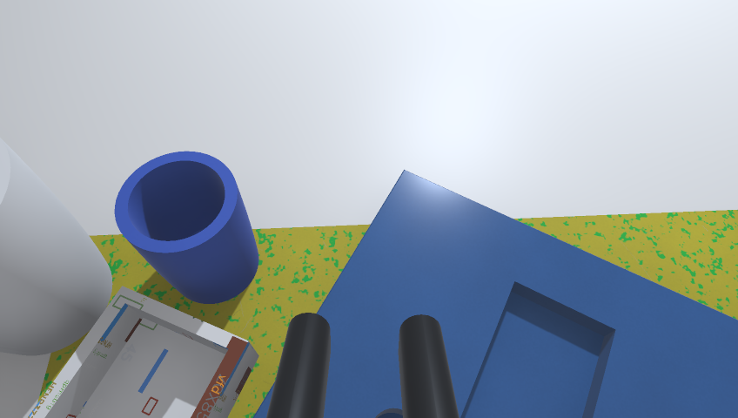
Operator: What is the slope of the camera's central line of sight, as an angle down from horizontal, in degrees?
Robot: 60
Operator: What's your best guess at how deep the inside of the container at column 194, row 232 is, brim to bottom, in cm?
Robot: 4.3
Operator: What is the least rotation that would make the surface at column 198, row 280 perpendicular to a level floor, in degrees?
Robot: 1
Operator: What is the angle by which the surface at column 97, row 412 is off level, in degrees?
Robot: 0
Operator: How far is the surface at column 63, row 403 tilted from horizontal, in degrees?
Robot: 90
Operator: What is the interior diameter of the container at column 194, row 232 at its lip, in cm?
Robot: 2.9
